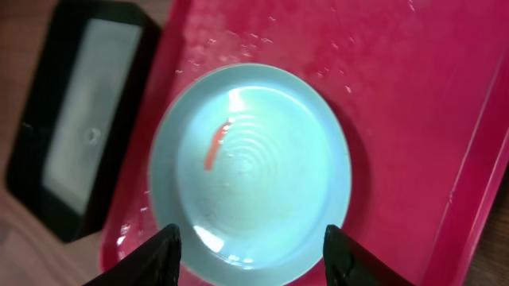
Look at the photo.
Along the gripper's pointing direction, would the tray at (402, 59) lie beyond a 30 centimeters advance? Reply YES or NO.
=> NO
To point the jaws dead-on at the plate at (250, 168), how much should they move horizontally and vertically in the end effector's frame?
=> You'd move 3 millimeters left and 44 millimeters down.
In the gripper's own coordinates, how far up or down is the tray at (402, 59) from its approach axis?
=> Move the gripper 48 millimeters up.
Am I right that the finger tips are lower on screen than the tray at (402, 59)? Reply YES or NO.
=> YES.
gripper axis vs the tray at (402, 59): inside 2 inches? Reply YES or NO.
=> NO
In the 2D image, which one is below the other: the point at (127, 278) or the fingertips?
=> The point at (127, 278) appears below the fingertips in the 2D image.
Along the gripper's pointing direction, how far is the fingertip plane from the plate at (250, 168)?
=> Around 125 millimeters to go.
